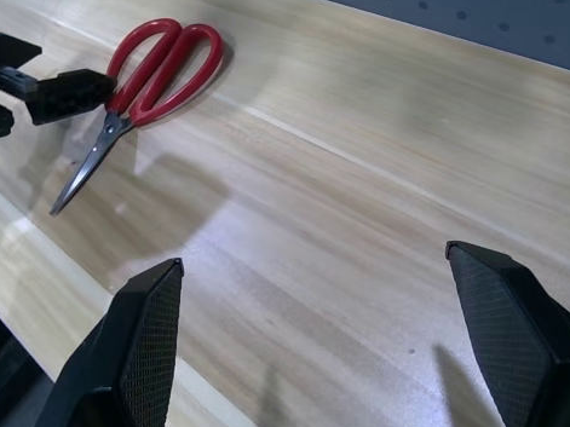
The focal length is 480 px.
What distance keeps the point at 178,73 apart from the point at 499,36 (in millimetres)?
197

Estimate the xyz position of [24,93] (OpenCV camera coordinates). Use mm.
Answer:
(-146, -67, 269)

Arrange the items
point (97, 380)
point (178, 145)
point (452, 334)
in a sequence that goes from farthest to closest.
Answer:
point (178, 145)
point (452, 334)
point (97, 380)

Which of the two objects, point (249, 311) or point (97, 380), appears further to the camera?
point (249, 311)

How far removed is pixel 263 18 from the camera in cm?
32.5

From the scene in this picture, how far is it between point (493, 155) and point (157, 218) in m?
0.18

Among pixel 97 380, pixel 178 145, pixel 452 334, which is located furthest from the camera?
pixel 178 145

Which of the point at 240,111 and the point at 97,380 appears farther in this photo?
the point at 240,111

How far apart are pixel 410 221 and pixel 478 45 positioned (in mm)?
115

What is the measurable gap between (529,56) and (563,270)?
12.0 cm

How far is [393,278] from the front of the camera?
0.22 metres

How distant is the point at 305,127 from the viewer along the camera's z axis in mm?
273

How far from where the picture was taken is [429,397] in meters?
0.19

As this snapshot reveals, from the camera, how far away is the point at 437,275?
21.9 centimetres

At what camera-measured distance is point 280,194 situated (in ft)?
0.84

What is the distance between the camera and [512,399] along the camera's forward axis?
0.09 metres

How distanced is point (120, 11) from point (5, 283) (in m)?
0.22

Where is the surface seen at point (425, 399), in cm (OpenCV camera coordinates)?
(5.9, 7.8, 19.4)

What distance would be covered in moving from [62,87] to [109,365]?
25.3cm

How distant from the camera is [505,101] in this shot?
0.25 meters

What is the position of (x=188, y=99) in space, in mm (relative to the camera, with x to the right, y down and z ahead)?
(-61, -72, 306)

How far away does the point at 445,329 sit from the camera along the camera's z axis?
206 mm
